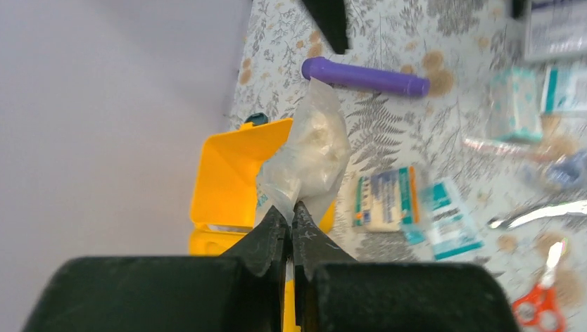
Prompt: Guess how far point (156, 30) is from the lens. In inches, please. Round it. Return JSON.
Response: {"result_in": 24}

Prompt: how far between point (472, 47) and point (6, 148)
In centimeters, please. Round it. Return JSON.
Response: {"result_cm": 67}

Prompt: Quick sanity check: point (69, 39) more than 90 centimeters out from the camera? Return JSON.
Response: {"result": false}

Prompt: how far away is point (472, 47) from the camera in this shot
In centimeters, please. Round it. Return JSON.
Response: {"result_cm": 43}

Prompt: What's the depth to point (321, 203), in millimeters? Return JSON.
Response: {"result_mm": 148}

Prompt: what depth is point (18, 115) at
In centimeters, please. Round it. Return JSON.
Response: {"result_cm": 43}

